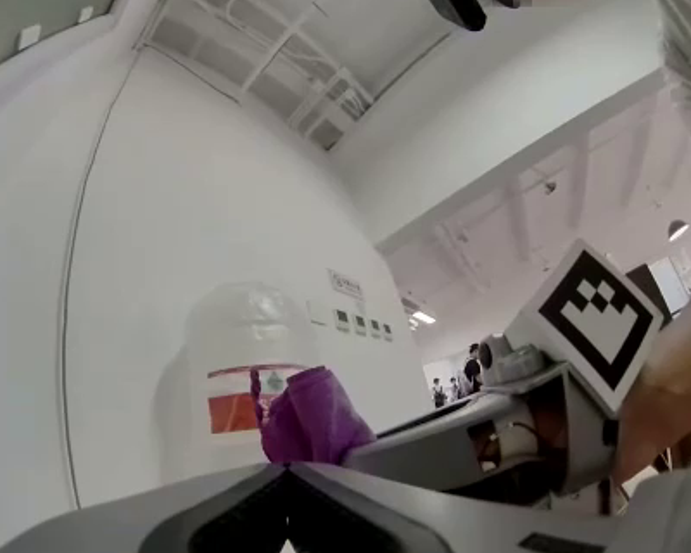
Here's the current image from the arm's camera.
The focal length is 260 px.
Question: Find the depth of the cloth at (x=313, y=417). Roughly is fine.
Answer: 14 cm or so.

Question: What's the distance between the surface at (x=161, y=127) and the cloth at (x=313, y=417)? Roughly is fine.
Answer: My estimate is 123 cm.

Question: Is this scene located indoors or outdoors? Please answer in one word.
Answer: Indoors

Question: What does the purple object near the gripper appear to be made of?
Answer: The purple object appears to be made of fabric.

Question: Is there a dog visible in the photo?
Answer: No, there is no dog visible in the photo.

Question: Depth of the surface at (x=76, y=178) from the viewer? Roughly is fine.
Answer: The camera is 46 cm from the surface at (x=76, y=178).

